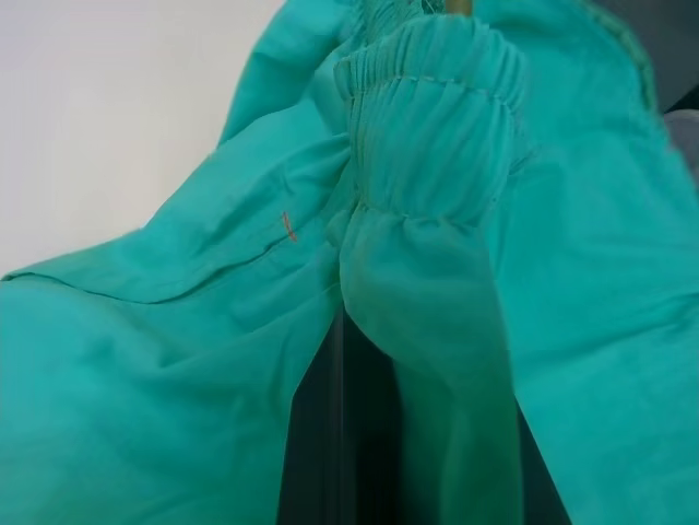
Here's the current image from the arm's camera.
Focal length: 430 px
Input: Depth estimate for the bunched elastic near (433, 121), please. Answer in meters. Digits only.
Output: 0.068
Input: what's the real distance the bunched elastic near (433, 121) to pixel (463, 154)
Answer in meters. Digits only.
Output: 0.007
Input: is pixel (309, 207) nearer to camera compared to pixel (463, 154)
Output: Nope
Input: checking depth order, pixel (295, 346) or pixel (475, 39) nearer the camera?
Output: pixel (475, 39)
